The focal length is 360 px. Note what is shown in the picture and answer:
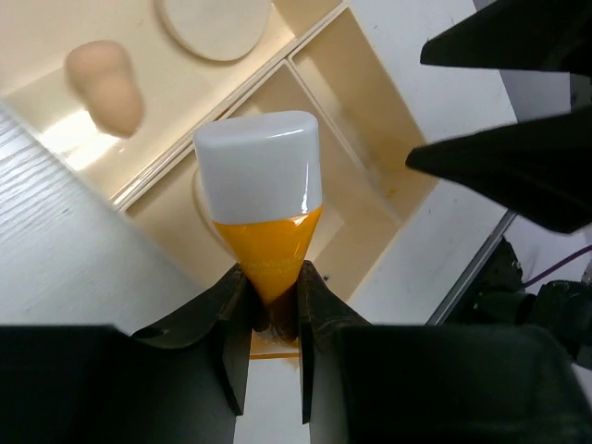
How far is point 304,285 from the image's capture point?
0.11 m

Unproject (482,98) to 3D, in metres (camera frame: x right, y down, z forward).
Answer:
(0.257, -0.169, 0.478)

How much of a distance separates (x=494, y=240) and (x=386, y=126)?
0.28m

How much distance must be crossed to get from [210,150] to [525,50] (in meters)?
0.18

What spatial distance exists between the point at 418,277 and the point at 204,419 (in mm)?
396

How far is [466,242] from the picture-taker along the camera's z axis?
1.557 feet

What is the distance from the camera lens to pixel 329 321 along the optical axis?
3.28 inches

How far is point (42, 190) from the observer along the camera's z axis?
0.24m

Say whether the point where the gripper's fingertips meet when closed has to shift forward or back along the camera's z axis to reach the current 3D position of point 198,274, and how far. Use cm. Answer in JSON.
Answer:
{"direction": "forward", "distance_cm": 14.2}

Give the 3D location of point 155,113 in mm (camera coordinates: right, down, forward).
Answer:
(-99, -84, 269)

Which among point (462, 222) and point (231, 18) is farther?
point (462, 222)

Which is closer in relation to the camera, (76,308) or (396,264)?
(76,308)

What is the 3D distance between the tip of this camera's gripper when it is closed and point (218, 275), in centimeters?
16.1

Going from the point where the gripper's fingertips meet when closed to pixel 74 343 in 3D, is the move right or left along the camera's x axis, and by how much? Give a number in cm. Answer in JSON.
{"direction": "left", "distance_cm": 1.6}

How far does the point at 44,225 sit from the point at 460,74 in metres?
0.47

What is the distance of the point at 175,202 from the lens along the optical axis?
0.916 ft

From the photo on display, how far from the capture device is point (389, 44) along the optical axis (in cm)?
39.1

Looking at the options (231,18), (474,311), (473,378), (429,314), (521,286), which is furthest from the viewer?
(521,286)

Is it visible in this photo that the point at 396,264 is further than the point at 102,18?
Yes

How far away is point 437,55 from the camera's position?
0.20m

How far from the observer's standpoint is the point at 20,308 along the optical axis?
0.774ft

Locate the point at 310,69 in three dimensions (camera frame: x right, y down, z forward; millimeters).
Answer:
(20, -145, 336)

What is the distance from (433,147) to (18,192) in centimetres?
25.1

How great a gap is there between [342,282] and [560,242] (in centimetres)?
50.9

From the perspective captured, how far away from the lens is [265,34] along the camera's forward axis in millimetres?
310

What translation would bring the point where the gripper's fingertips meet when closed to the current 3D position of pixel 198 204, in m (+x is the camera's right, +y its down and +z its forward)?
(-0.067, -0.033, 0.139)

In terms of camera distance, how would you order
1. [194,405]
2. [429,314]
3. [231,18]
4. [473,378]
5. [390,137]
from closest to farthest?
[473,378]
[194,405]
[231,18]
[390,137]
[429,314]
